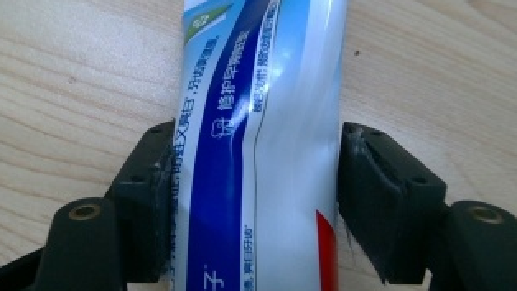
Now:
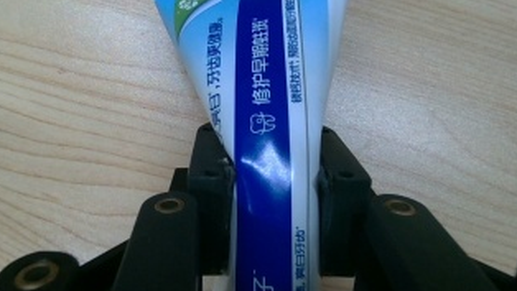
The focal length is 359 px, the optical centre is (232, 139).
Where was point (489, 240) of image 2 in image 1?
hidden
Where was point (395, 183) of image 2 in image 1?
hidden
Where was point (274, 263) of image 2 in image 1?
moved
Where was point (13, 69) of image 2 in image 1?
[16, 73]
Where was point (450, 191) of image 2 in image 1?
hidden
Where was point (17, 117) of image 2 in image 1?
[17, 127]
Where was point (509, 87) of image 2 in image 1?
[515, 136]
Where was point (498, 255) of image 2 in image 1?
out of view
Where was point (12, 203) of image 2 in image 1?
[4, 224]
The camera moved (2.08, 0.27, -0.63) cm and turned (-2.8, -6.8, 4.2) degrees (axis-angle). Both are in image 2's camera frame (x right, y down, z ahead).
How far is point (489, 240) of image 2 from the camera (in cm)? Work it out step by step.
Match in image 1: hidden, so can't triangulate
Estimated depth: about 10.9 cm
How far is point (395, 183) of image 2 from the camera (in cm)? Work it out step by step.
Match in image 1: hidden, so can't triangulate
Estimated depth: about 11.3 cm
